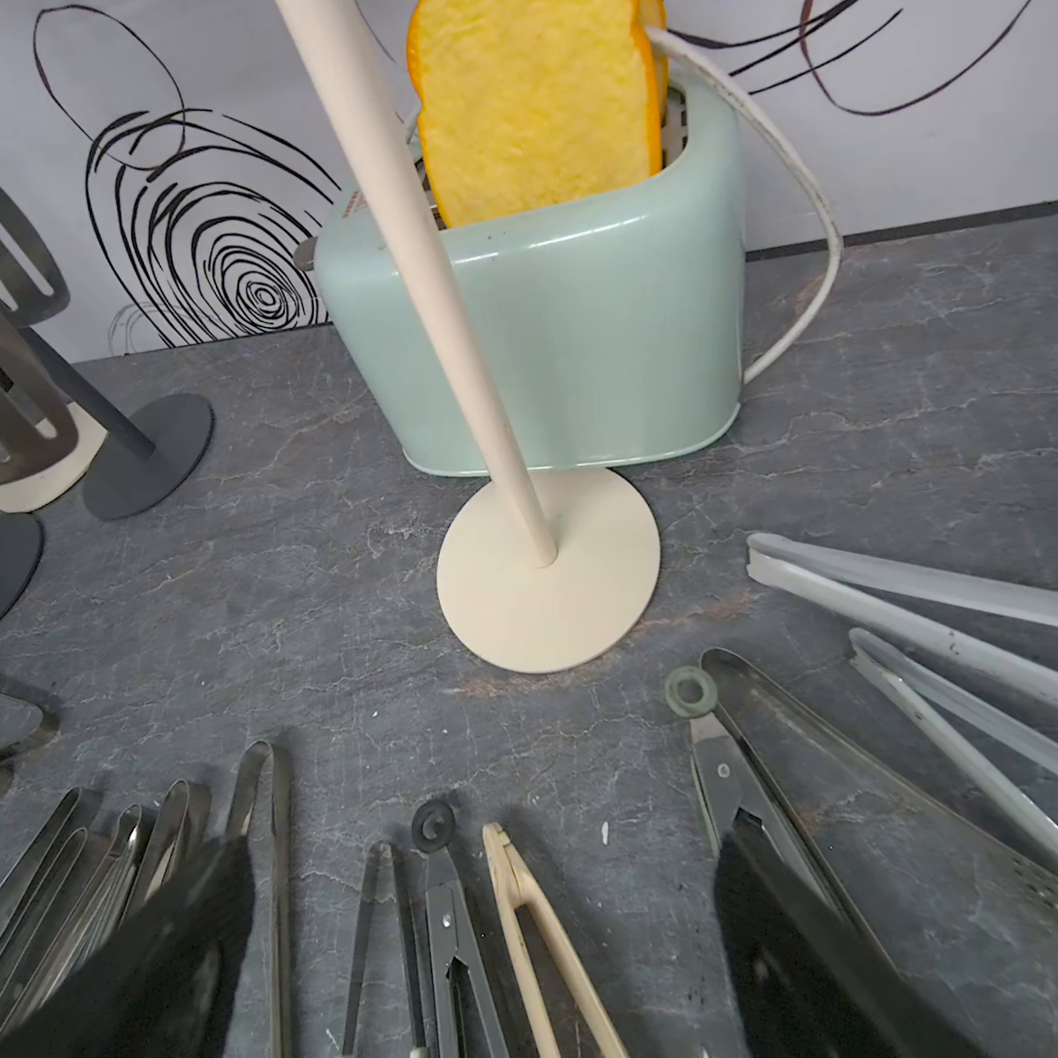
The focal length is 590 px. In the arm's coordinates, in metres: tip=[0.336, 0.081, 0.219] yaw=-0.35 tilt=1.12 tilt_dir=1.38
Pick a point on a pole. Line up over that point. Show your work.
Pole: pixel (348, 82)
Where the gripper would land: (630, 948)
Offset right in the picture ≈ -0.024 m
Offset up in the picture ≈ 0.172 m
Picture right, in the arm's axes = (cos(yaw), sin(yaw)) = (cos(-0.35), sin(-0.35)) = (0.939, -0.343)
Picture up, in the arm's axes = (-sin(yaw), cos(yaw)) = (0.343, 0.939)
Move = offset right × picture right + offset up × picture up = -0.024 × (0.939, -0.343) + 0.172 × (0.343, 0.939) = (0.036, 0.170) m
Target = tip + move = (0.336, 0.081) + (0.036, 0.170) = (0.372, 0.251) m
Length of the move = √(0.036² + 0.170²) = 0.174 m
Lined up to begin with (within 0.02 m)? 0.174 ≥ 0.02, so no
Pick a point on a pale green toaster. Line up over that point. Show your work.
Pale green toaster: pixel (600, 284)
Where the gripper would land: (630, 948)
Offset right in the picture ≈ 0.035 m (measured parallel to the ground, though from here the point appears left of the landing spot)
Offset up in the picture ≈ 0.232 m
Picture right, in the arm's axes = (cos(yaw), sin(yaw)) = (cos(-0.35), sin(-0.35)) = (0.939, -0.343)
Picture up, in the arm's axes = (-sin(yaw), cos(yaw)) = (0.343, 0.939)
Move = offset right × picture right + offset up × picture up = 0.035 × (0.939, -0.343) + 0.232 × (0.343, 0.939) = (0.112, 0.206) m
Target = tip + move = (0.336, 0.081) + (0.112, 0.206) = (0.448, 0.287) m
Length of the move = √(0.112² + 0.206²) = 0.234 m
Lined up to begin with (within 0.02 m)? 0.234 ≥ 0.02, so no
